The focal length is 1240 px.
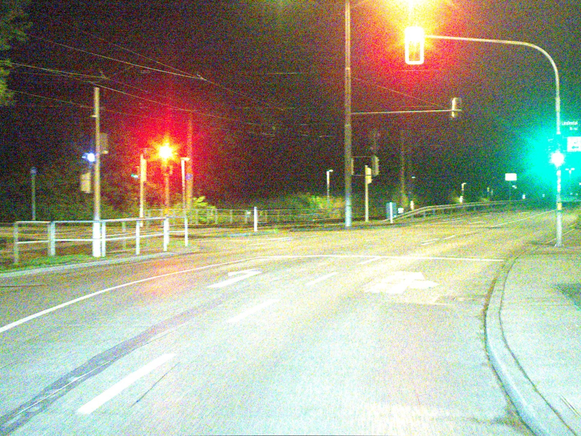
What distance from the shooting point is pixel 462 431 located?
8266 millimetres

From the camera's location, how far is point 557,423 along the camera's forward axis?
8.07 meters

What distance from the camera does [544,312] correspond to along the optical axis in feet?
50.7

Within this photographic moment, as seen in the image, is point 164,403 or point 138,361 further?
point 138,361

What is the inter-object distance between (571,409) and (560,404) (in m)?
0.25

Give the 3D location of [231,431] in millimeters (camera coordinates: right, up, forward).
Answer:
(-383, -1389, 8139)

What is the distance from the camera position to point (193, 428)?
8.28m

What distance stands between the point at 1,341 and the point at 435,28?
24.4m

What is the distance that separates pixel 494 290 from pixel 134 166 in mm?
51569

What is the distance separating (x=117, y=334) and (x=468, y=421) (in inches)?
227

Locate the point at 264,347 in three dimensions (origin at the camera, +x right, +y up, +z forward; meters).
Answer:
(-0.26, -1.30, 12.52)

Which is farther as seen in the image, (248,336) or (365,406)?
(248,336)

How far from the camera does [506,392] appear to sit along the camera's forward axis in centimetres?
995

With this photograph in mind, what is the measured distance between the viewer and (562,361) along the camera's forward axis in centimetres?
1099

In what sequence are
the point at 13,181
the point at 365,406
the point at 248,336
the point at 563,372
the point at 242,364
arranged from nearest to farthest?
the point at 365,406, the point at 563,372, the point at 242,364, the point at 248,336, the point at 13,181

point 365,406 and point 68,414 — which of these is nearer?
point 68,414

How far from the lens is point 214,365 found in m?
11.2

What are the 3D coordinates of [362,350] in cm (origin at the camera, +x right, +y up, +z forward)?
(72, -131, 1243)

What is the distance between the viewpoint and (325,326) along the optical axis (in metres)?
14.6

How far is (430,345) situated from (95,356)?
3.52 meters

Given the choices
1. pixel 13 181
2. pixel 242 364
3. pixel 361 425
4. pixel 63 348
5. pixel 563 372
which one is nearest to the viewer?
pixel 361 425

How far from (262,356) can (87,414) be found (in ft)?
10.9

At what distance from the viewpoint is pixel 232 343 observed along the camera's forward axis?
12838 mm
